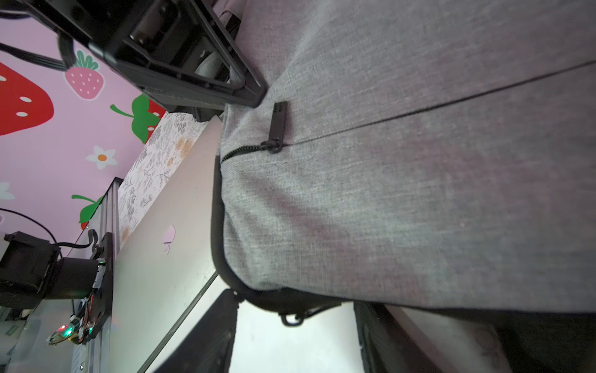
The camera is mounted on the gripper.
Of the surface at (383, 27) and the surface at (267, 345), the more remote from the camera is the surface at (267, 345).
The distance separating the surface at (197, 193) and the surface at (281, 173) is roughly 215 millimetres.
The surface at (281, 173) lies at roughly 104 millimetres from the camera.
Comparing the surface at (197, 193) and the surface at (512, 77), the smaller distance from the camera belongs to the surface at (512, 77).
Seen from the camera, of the surface at (347, 186) and the surface at (92, 198) the further one is the surface at (92, 198).
Measured in 3D, the distance from the surface at (383, 27) to the surface at (267, 345) is 196 millimetres.
